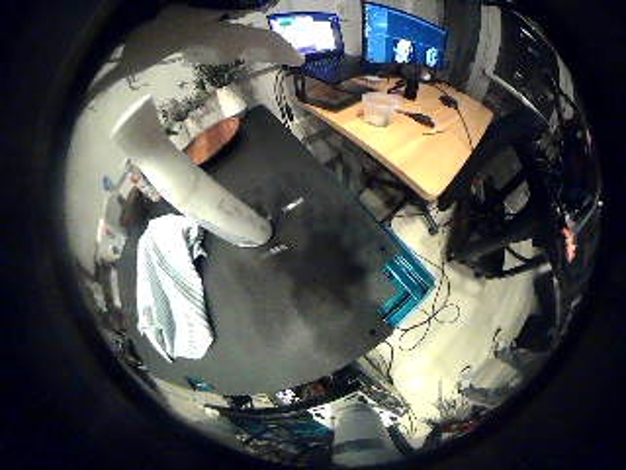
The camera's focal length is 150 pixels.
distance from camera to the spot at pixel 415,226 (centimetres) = 103
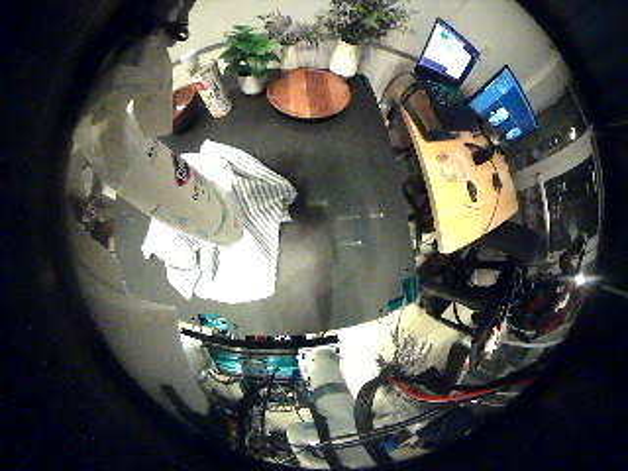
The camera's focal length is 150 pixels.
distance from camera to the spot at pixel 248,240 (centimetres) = 25
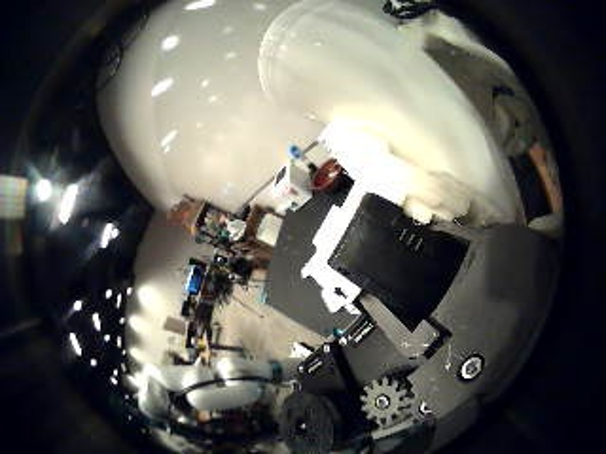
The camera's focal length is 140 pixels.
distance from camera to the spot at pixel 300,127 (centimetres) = 73
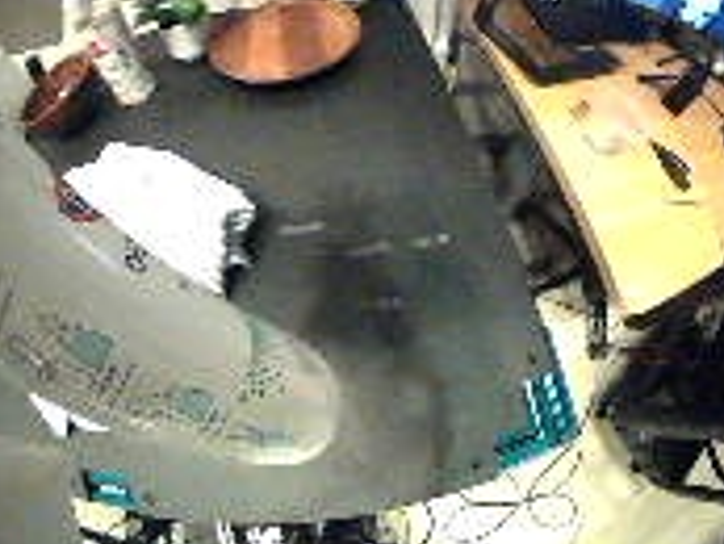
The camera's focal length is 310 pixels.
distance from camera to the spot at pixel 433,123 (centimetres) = 42
